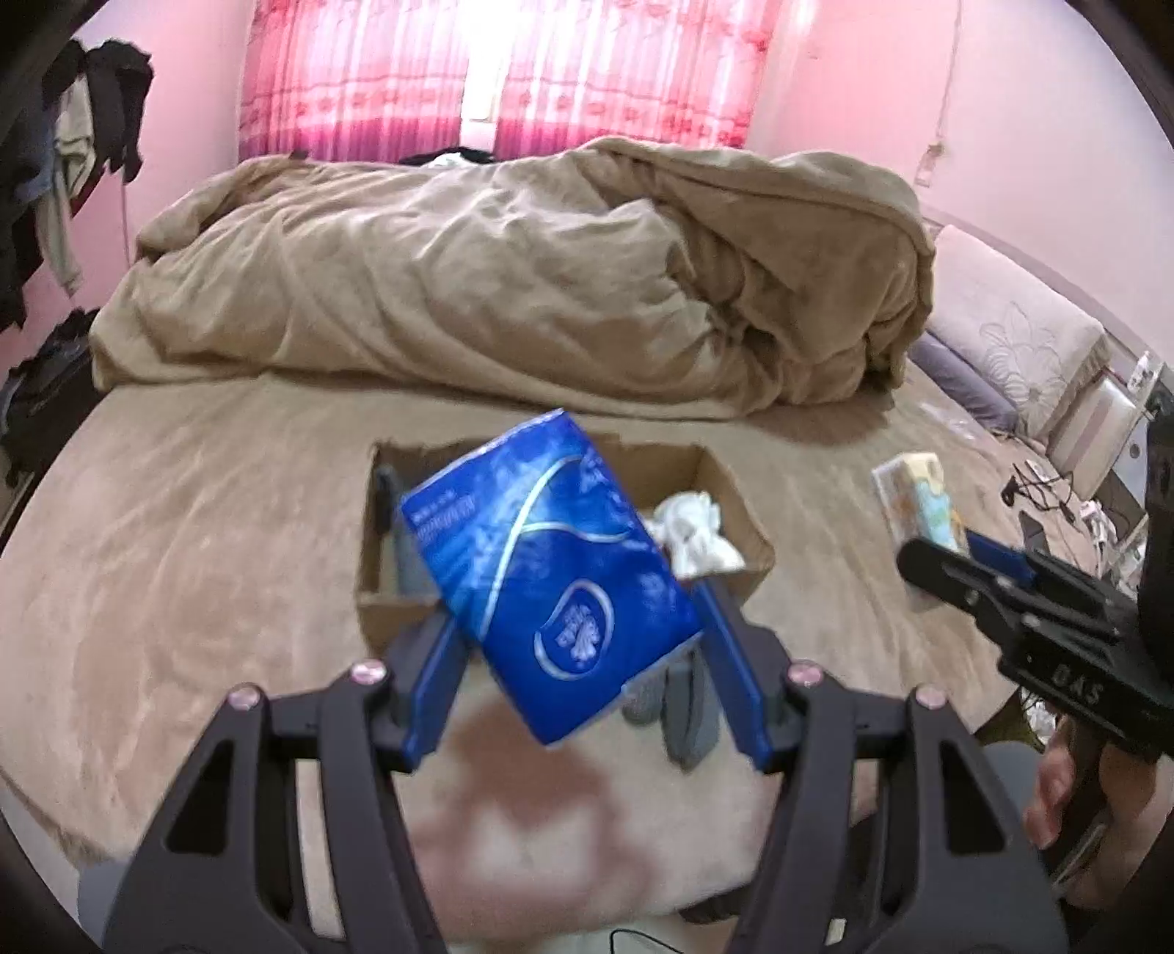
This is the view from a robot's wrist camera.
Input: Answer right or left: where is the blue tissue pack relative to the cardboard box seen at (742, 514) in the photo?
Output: left
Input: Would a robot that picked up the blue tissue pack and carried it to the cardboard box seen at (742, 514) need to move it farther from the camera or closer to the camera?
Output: farther
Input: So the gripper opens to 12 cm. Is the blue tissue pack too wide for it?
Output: no
